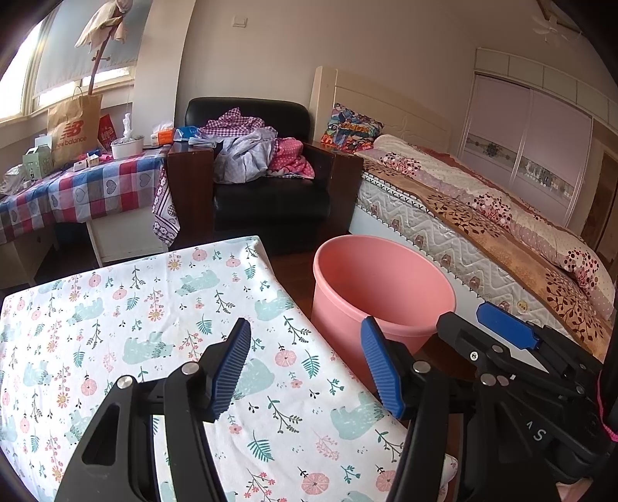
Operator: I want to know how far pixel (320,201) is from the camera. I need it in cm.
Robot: I'd estimate 113 centimeters.
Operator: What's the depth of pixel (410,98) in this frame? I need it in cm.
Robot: 167 centimeters.
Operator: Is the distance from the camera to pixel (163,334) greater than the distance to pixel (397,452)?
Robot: yes
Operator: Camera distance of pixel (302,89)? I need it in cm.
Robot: Depth: 138 centimeters.
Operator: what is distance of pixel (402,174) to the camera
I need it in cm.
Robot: Maybe 117 centimeters.
